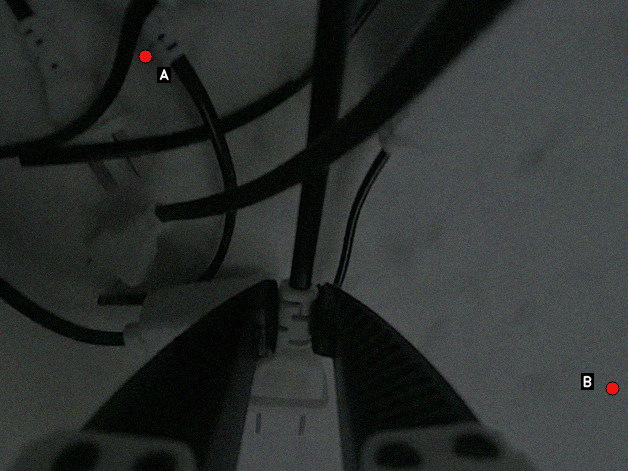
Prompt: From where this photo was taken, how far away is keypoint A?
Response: 141mm

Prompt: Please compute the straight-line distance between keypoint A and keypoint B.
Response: 220mm

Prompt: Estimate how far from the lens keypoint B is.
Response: 204mm

